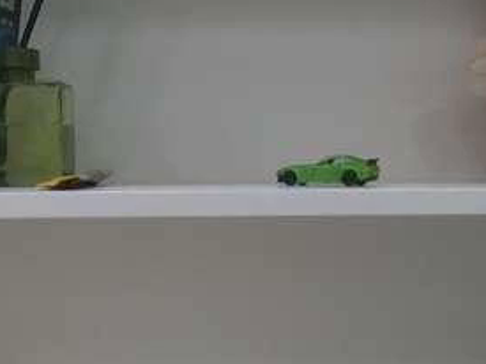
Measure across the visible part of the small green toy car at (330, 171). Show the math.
True span: about 8.0 cm
Edge pixels: (278, 171), (379, 171)
Apparent span = 379 - 278 = 101 px
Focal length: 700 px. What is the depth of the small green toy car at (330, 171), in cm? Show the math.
Depth = focal length * true span / apparent span = 700 * 8.0 / 101 = 55.4 cm
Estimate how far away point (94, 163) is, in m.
0.714
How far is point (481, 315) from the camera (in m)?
0.742
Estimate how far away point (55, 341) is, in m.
0.741
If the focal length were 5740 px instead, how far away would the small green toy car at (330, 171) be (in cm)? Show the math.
Depth = focal length * true span / apparent span = 5740 * 8.0 / 101 = 454.7 cm
